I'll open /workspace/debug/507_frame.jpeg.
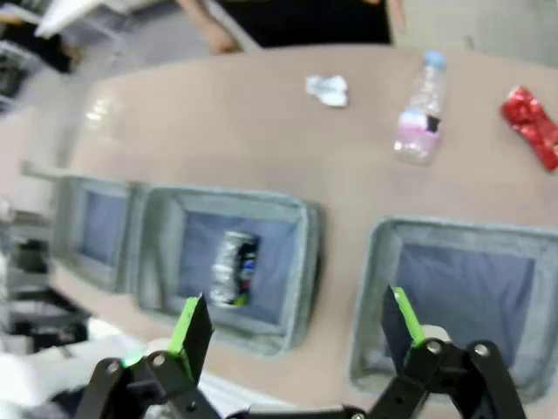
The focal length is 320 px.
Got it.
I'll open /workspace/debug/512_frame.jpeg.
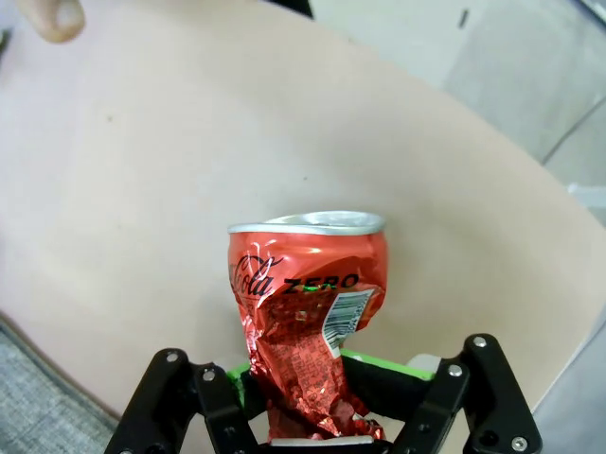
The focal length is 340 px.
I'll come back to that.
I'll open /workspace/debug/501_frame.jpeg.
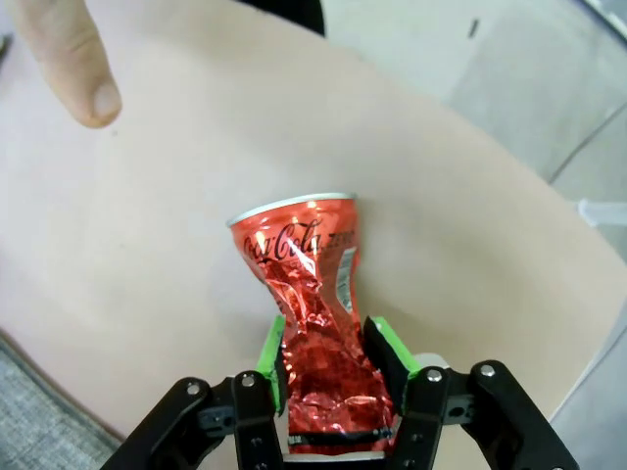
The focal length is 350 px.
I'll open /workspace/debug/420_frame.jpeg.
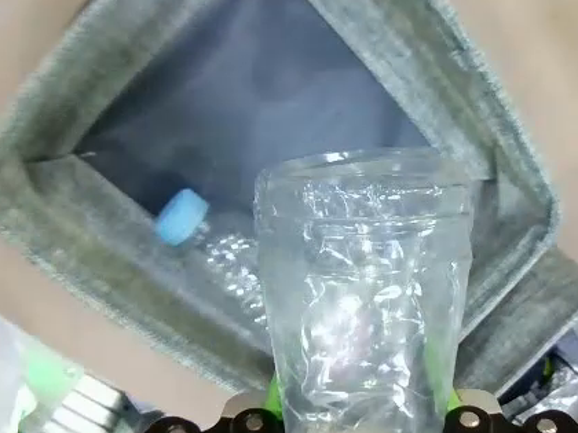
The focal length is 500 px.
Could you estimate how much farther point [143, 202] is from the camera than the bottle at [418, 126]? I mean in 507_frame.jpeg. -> about 118 millimetres
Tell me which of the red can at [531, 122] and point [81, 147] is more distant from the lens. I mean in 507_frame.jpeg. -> point [81, 147]
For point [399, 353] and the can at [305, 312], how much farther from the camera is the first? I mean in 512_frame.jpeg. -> about 57 millimetres
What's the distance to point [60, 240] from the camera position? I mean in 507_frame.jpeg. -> about 665 millimetres
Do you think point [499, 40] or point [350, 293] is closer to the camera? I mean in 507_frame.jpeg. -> point [350, 293]
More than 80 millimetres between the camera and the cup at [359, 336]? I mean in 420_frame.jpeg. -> yes
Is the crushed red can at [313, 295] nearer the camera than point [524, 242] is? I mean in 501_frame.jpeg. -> yes
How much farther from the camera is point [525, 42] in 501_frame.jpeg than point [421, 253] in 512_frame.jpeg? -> 779 millimetres
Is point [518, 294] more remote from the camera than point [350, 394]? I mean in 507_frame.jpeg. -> no
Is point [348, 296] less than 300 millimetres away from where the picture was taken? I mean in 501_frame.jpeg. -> yes
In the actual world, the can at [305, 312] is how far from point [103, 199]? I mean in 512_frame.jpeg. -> about 138 millimetres
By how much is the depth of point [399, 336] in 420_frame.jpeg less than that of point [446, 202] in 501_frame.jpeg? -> 58 millimetres
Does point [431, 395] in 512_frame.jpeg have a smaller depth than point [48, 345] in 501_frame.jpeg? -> yes
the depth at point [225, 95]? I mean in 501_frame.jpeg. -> about 167 millimetres
